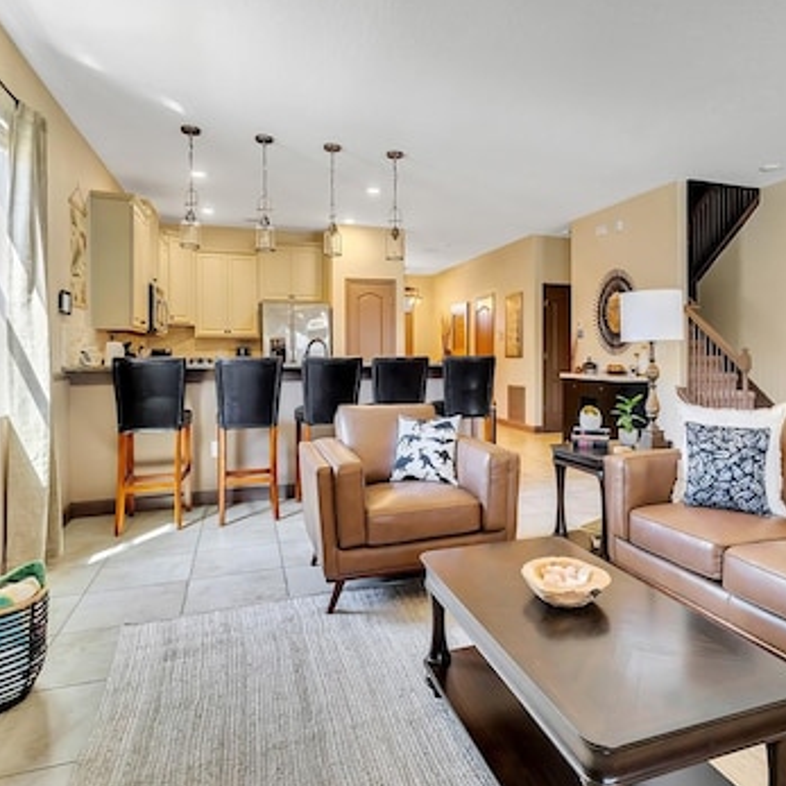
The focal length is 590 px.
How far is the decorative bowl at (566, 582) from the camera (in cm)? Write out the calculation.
Edge pixels: (523, 579), (612, 579)
True size ≈ 24.9 cm
Size in the image = 612 - 523 = 89 px
Distance from the camera = focal length * true size / size in the image = 590 * 24.9 / 89 = 165.1 cm
